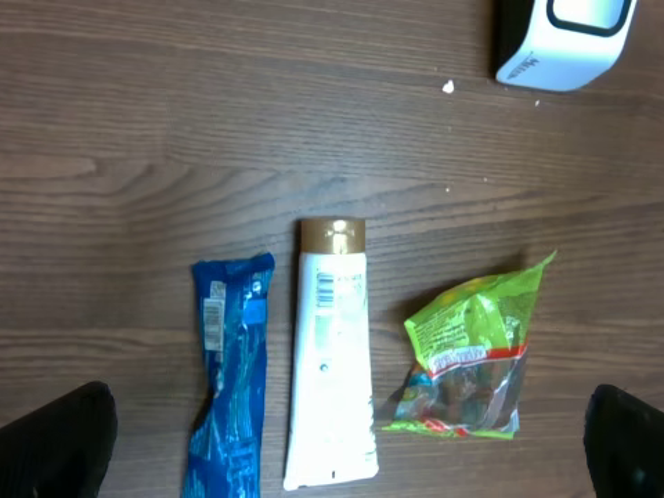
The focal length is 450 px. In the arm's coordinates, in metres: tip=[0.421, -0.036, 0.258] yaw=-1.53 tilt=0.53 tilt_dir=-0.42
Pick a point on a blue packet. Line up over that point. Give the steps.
Blue packet: pixel (230, 281)
Where the gripper would land: (261, 303)
Offset right in the picture ≈ -0.021 m
Offset up in the picture ≈ 0.016 m
Picture right, in the arm's axes = (cos(yaw), sin(yaw)) = (cos(-1.53), sin(-1.53)) = (0.041, -0.999)
Picture up, in the arm's axes = (-sin(yaw), cos(yaw)) = (0.999, 0.041)
Move = offset right * picture right + offset up * picture up = -0.021 * (0.041, -0.999) + 0.016 * (0.999, 0.041) = (0.015, 0.022) m
New position = tip + move = (0.421, -0.036) + (0.015, 0.022) = (0.436, -0.014) m
Distance to move = sqrt(0.015^2 + 0.022^2) = 0.027 m
Lined up before moving (within 0.02 m)? 0.027 >= 0.02, so no
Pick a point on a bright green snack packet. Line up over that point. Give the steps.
Bright green snack packet: pixel (468, 331)
Where the gripper would land: (261, 303)
Offset right in the picture ≈ 0.160 m
Offset up in the picture ≈ -0.024 m
Picture right, in the arm's axes = (cos(yaw), sin(yaw)) = (cos(-1.53), sin(-1.53)) = (0.041, -0.999)
Picture up, in the arm's axes = (-sin(yaw), cos(yaw)) = (0.999, 0.041)
Move = offset right * picture right + offset up * picture up = 0.160 * (0.041, -0.999) + (-0.024) * (0.999, 0.041) = (-0.017, -0.161) m
New position = tip + move = (0.421, -0.036) + (-0.017, -0.161) = (0.404, -0.197) m
Distance to move = sqrt((-0.017)^2 + (-0.161)^2) = 0.162 m
Lined up before moving (within 0.02 m)? 0.162 >= 0.02, so no
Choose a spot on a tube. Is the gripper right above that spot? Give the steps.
Tube: pixel (332, 443)
Where the gripper would land: (261, 303)
Offset right in the picture ≈ 0.057 m
Offset up in the picture ≈ -0.110 m
Picture right, in the arm's axes = (cos(yaw), sin(yaw)) = (cos(-1.53), sin(-1.53)) = (0.041, -0.999)
Picture up, in the arm's axes = (-sin(yaw), cos(yaw)) = (0.999, 0.041)
Move = offset right * picture right + offset up * picture up = 0.057 * (0.041, -0.999) + (-0.110) * (0.999, 0.041) = (-0.108, -0.061) m
New position = tip + move = (0.421, -0.036) + (-0.108, -0.061) = (0.313, -0.097) m
Distance to move = sqrt((-0.108)^2 + (-0.061)^2) = 0.124 m
Lined up (within 0.02 m)? 0.124 >= 0.02, so no
